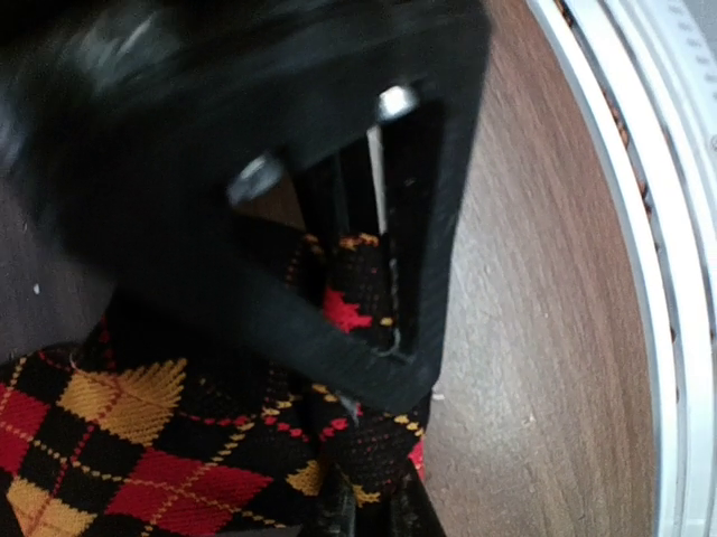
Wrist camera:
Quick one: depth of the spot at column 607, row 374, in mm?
~112 millimeters
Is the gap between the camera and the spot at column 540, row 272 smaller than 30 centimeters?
Yes
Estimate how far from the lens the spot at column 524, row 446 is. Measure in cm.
~10.8 centimeters
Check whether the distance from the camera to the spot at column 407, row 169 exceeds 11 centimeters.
No
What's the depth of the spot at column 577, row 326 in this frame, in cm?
~11.1 centimeters
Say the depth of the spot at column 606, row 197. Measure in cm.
~11.4 centimeters
